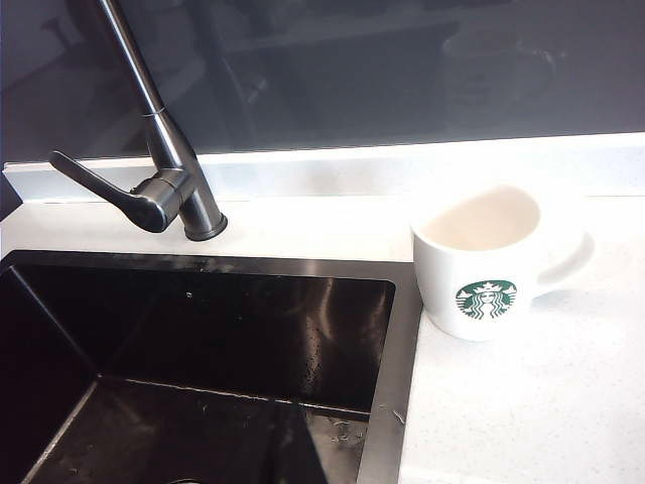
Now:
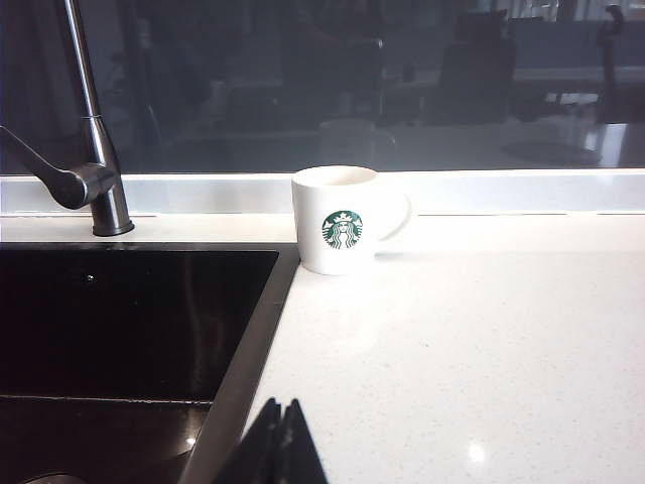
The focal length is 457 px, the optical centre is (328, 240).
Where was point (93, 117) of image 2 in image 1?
[156, 113]
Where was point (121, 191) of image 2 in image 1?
[206, 186]
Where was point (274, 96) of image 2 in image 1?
[379, 44]
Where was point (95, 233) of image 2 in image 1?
[188, 236]
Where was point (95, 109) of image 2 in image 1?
[156, 101]
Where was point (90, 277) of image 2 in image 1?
[189, 294]
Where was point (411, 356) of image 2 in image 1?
out of view
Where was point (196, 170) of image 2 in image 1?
[286, 145]
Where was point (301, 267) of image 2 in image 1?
[426, 320]
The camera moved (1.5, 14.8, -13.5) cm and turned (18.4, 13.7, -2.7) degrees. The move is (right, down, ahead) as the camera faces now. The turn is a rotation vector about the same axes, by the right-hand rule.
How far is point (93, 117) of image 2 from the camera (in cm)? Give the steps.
In image 1: (156, 113)
Lens distortion: small
With the camera's turn undone = (156, 113) rotated by (-18.4, -13.7, 2.7) degrees = (30, 246)
Shift in y = 246 - 117 = 129 px
Pixels from centre = 246 - 240 = 6 px
Depth = (focal length × move down - pixels from centre × move ahead) / shift = (457 × 14.8 - 6 × (-13.5)) / 129 = (6763.6 - (-81)) / 129 = 6844.6 / 129 = 53.1 cm
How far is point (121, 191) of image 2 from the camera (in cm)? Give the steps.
In image 1: (206, 186)
Lens distortion: small
With the camera's turn undone = (206, 186) rotated by (-18.4, -13.7, 2.7) degrees = (74, 328)
Shift in y = 328 - 191 = 137 px
Pixels from centre = 328 - 240 = 88 px
Depth = (focal length × move down - pixels from centre × move ahead) / shift = (457 × 14.8 - 88 × (-13.5)) / 137 = (6763.6 - (-1188)) / 137 = 7951.6 / 137 = 58.0 cm
